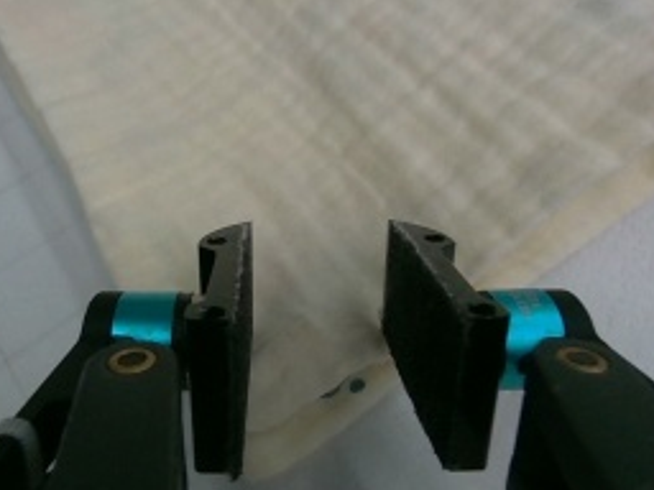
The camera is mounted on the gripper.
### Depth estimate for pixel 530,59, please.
5.9 in

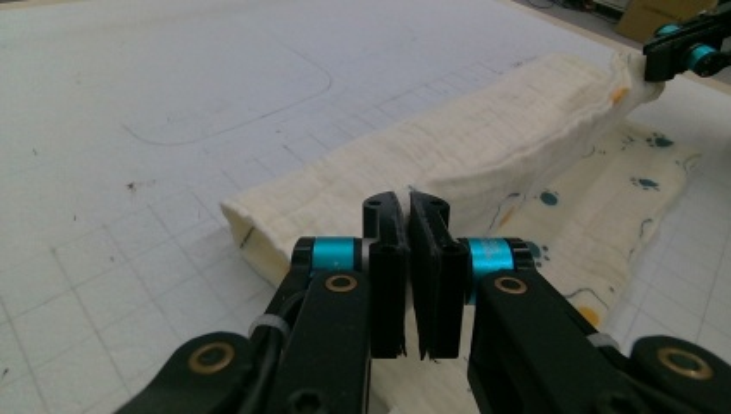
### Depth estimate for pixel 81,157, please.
7.6 in

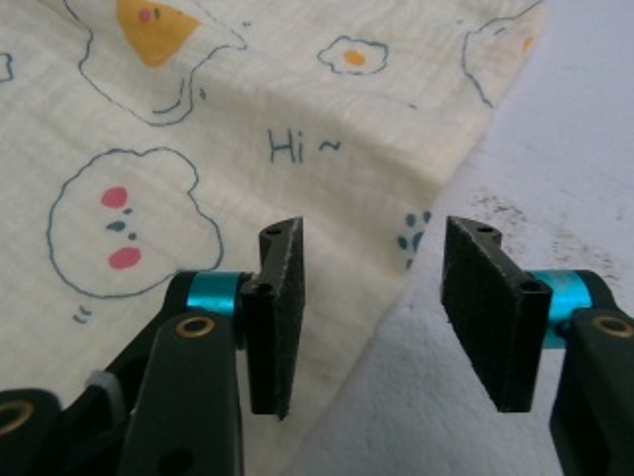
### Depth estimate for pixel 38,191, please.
4.9 in

